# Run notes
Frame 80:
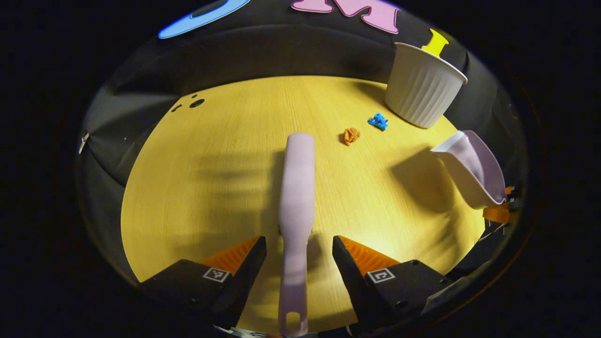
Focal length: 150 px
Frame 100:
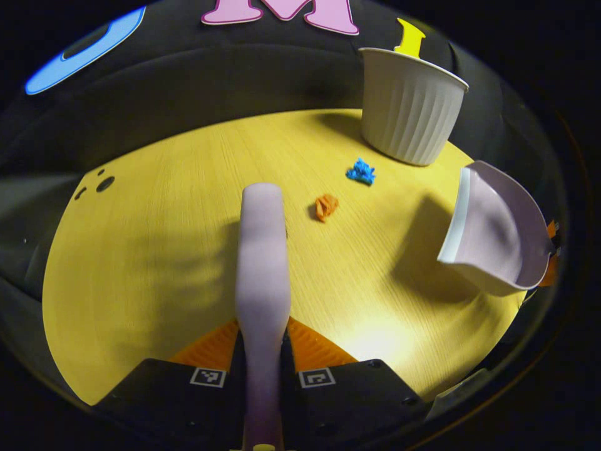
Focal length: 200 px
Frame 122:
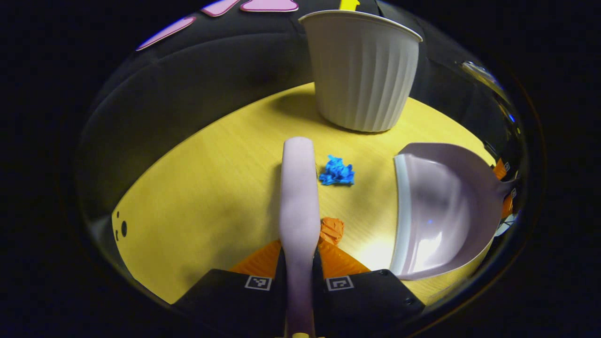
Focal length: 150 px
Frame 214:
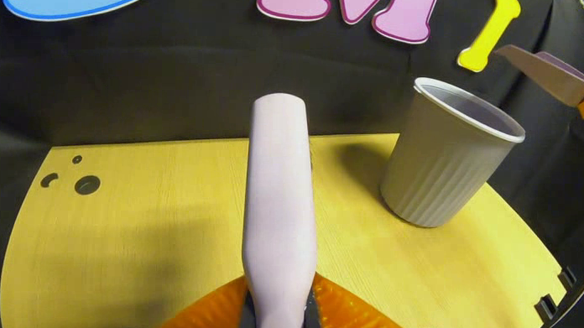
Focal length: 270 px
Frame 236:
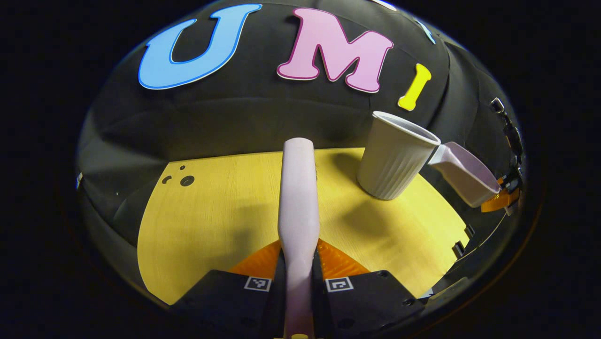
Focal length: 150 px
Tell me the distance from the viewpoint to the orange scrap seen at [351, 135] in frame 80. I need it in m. 0.242
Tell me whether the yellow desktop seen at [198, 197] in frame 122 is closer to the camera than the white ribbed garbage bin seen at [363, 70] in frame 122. no
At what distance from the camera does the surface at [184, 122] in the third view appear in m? 0.226
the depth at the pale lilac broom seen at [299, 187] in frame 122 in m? 0.131
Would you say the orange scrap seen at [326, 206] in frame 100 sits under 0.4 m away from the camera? yes
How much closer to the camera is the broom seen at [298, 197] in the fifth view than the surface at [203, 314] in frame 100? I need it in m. 0.035
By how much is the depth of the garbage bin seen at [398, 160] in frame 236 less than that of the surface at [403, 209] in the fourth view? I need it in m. 0.130
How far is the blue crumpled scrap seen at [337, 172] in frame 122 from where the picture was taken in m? 0.190
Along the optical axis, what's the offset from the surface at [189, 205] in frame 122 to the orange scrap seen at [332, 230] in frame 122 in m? -0.044
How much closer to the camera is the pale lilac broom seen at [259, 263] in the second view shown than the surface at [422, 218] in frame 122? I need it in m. 0.027
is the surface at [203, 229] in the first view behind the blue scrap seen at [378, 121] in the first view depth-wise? no
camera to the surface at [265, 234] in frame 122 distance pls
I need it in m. 0.163
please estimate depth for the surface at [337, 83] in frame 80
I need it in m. 0.389
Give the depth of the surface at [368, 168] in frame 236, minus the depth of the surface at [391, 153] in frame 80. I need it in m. 0.145
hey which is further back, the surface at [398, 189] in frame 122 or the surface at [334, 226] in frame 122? surface at [398, 189] in frame 122
